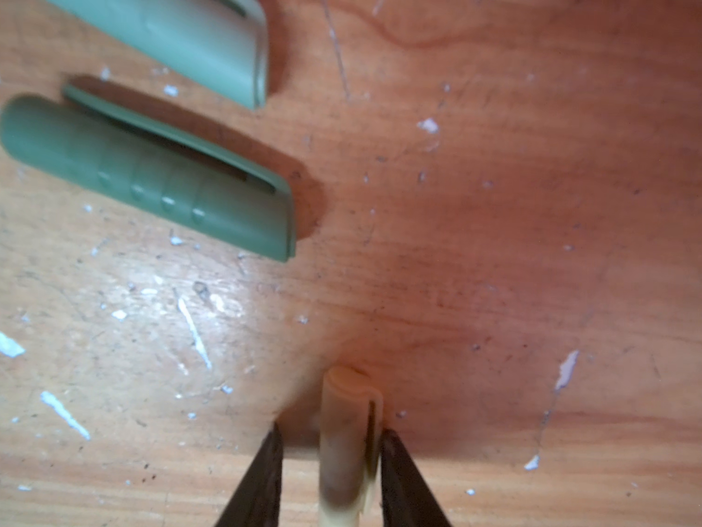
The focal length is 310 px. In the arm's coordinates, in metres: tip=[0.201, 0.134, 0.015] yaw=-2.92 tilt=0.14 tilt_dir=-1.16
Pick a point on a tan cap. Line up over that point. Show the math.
Tan cap: pixel (344, 458)
Spot straight below the gripper: (328, 447)
Error right in the image ≈ 0.005 m
Error up in the image ≈ 0.003 m
Image right, in the arm's axes = (cos(yaw), sin(yaw)) = (cos(-2.92), sin(-2.92)) = (-0.976, -0.220)
Image up, in the arm's axes = (-sin(yaw), cos(yaw)) = (0.220, -0.976)
Move = error right × image right + error up × image up = 0.005 × (-0.976, -0.220) + 0.003 × (0.220, -0.976) = (-0.004, -0.004) m
Goal = tip + move = (0.201, 0.134) + (-0.004, -0.004) = (0.197, 0.130) m
Distance to move = √((-0.004)² + (-0.004)²) = 0.006 m
Lined up before moving (within 0.02 m)? 0.006 < 0.02, so yes
